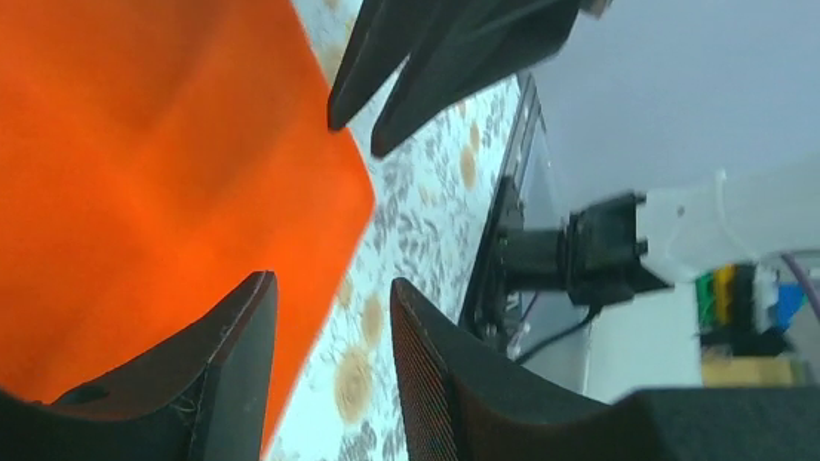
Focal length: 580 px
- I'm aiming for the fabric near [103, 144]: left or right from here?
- Left.
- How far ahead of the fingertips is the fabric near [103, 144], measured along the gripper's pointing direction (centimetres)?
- ~4.4 centimetres.
